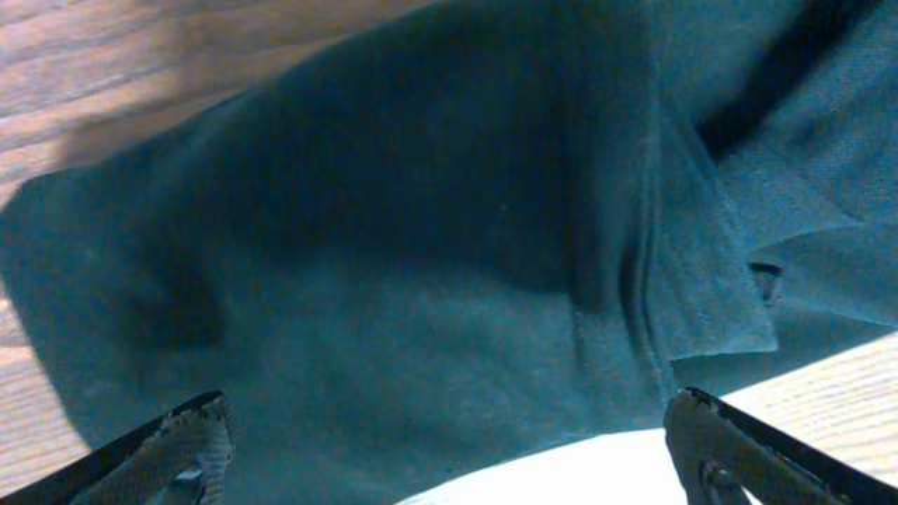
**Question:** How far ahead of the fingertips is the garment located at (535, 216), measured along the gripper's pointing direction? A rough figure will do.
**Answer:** 6 cm

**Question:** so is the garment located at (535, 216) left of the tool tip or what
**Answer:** No

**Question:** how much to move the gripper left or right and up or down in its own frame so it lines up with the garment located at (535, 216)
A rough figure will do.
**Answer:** 3 cm right; 2 cm up

